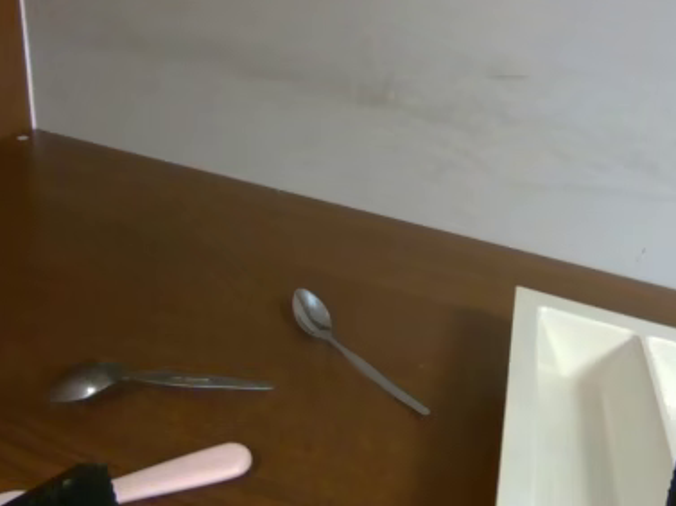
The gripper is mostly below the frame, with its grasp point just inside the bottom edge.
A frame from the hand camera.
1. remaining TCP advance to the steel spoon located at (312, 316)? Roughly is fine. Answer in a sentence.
Moving straight along its axis, the tool tip reaches the level of the steel spoon located at (312, 316) after 0.31 metres.
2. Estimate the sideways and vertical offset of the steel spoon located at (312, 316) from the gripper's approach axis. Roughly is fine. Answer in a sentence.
In the gripper's own frame, pointing the fingers straight at the steel spoon located at (312, 316) calls for a shift of 0.06 metres left and 0.14 metres down.
